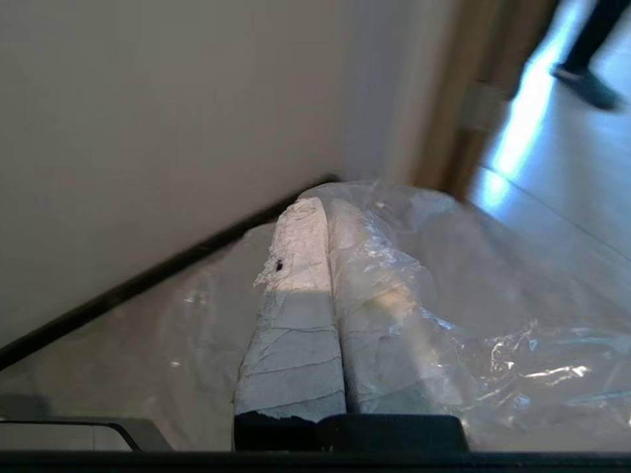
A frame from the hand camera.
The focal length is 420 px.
- farther item, point (37, 123) vs point (35, 219): point (35, 219)
- camera distance point (96, 352) minus point (30, 234): 23.7 cm
- sensor-to-point (25, 106) distance: 38.0 cm
- true distance point (37, 123) to point (27, 153): 4.9 cm
